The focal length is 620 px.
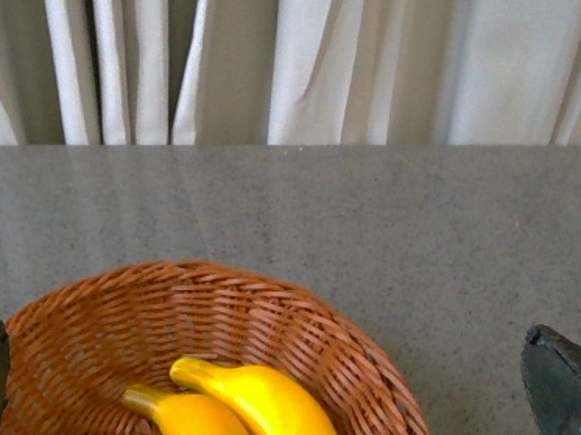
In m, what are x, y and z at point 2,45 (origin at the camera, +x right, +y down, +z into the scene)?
(-0.291, -0.174, 0.593)

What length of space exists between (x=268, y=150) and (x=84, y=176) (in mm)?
191

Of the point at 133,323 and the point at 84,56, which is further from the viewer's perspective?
the point at 84,56

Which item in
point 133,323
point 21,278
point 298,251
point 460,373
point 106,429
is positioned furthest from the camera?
point 298,251

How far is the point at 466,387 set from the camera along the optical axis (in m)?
0.402

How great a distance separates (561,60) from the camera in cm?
60.2

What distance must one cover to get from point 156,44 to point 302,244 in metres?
0.242

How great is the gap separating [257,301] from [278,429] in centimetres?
8.2

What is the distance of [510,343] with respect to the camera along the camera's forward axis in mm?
437

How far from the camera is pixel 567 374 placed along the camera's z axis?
9.4 centimetres

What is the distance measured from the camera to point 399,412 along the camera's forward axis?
301mm

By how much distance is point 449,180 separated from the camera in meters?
0.616

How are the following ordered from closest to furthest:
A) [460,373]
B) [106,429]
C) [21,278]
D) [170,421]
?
[170,421], [106,429], [460,373], [21,278]

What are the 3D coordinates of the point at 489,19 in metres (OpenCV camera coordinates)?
(0.181, -0.182, 0.587)

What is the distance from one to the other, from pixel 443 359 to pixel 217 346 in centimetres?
15.0

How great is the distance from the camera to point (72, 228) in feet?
1.707

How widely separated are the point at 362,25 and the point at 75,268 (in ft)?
1.075

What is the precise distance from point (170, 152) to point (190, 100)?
2.40 inches

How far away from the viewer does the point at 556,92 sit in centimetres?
62.6

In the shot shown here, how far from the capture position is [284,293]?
361mm

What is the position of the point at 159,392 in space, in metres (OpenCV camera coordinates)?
(-0.073, 0.097, 0.341)

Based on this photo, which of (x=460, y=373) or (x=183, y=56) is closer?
(x=460, y=373)

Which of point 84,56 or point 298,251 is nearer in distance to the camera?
point 298,251
